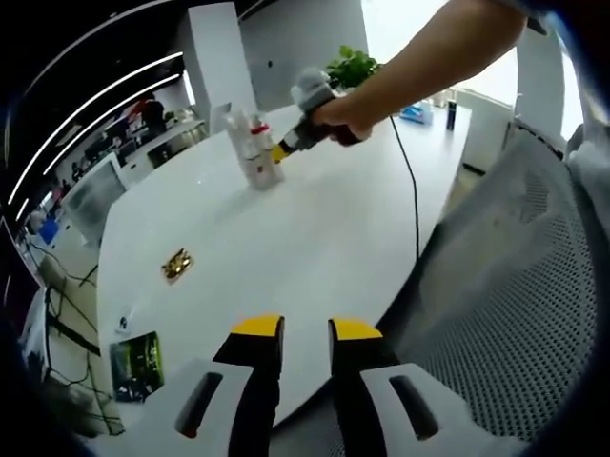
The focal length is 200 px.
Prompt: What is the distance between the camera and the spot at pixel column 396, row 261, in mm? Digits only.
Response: 259

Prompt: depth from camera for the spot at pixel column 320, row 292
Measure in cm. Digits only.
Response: 24.6

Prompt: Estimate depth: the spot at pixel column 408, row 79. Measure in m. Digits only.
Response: 0.197

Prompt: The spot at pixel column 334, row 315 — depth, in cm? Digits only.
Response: 22.1

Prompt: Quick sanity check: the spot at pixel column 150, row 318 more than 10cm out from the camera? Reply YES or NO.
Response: YES

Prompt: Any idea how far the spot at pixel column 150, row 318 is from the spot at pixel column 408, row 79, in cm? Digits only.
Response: 53.6

